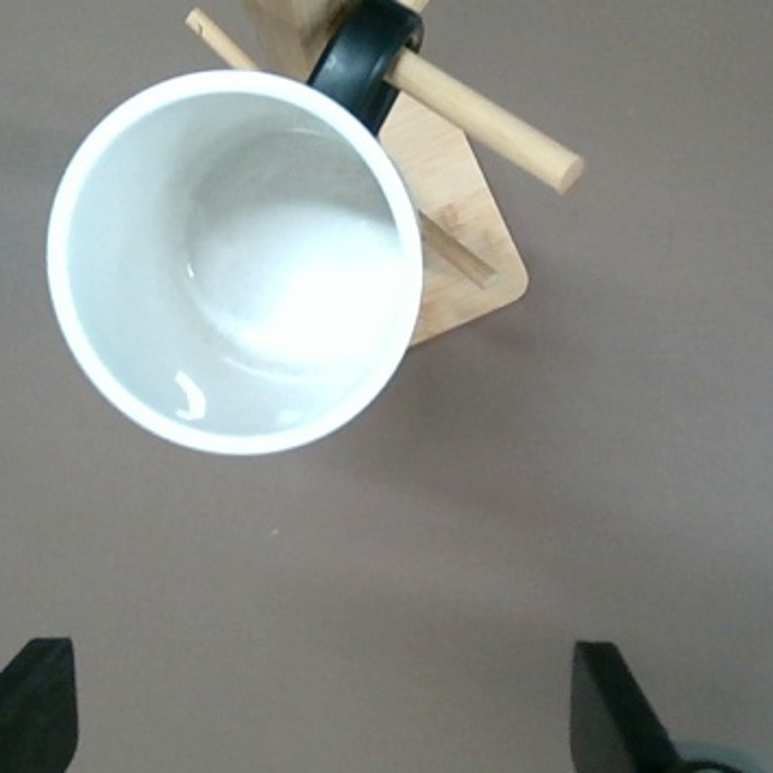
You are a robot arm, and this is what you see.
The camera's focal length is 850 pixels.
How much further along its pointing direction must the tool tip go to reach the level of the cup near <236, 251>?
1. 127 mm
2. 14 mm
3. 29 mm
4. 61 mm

1.

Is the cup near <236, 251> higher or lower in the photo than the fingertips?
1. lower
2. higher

2.

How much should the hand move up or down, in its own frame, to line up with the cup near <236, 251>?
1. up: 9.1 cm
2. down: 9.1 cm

1.

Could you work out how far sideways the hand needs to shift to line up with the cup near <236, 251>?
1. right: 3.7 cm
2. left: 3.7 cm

2.

